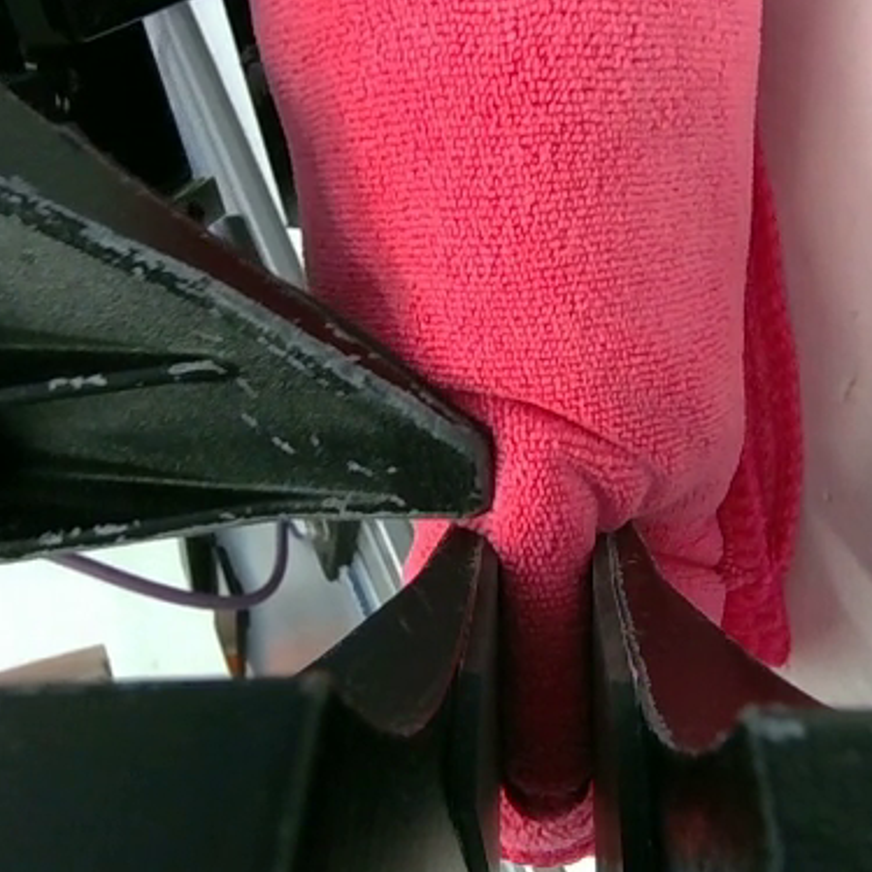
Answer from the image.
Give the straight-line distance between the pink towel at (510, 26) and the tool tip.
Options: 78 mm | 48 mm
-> 78 mm
